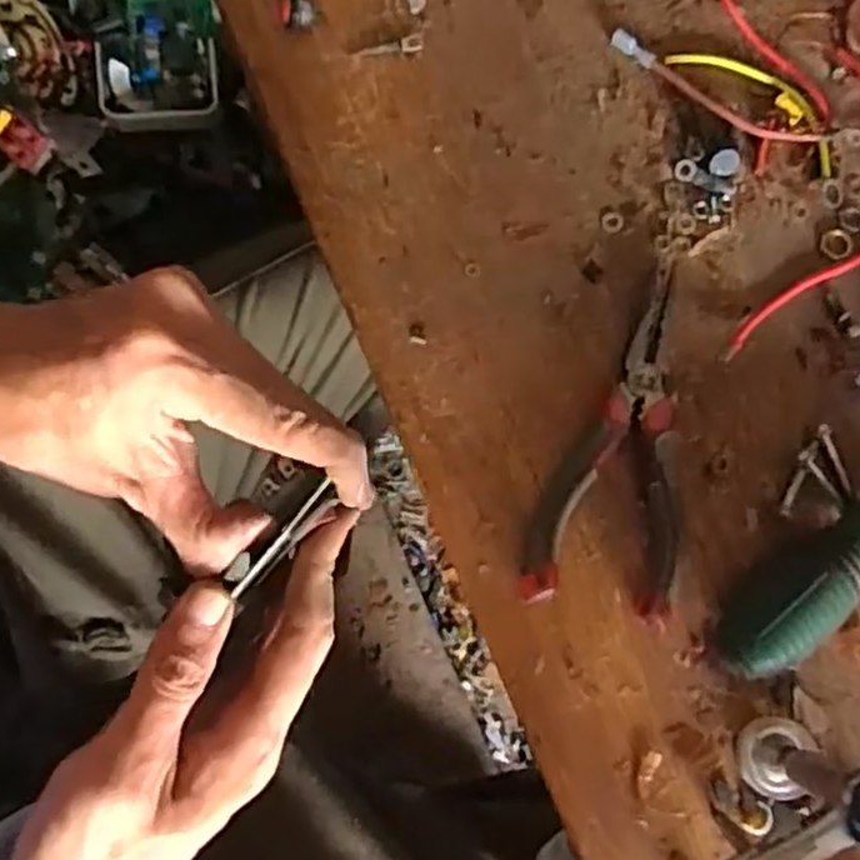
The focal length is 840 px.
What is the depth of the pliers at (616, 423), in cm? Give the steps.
Opposite edges: (672, 263), (525, 600)
True size across the line of sight ≈ 15.3 cm
Size in pixels = sqrt((672 - 525)^2 + (600 - 263)^2) = 368 px
Distance from the camera = focal length * true size / size in pixels = 840 * 15.3 / 368 = 34.9 cm
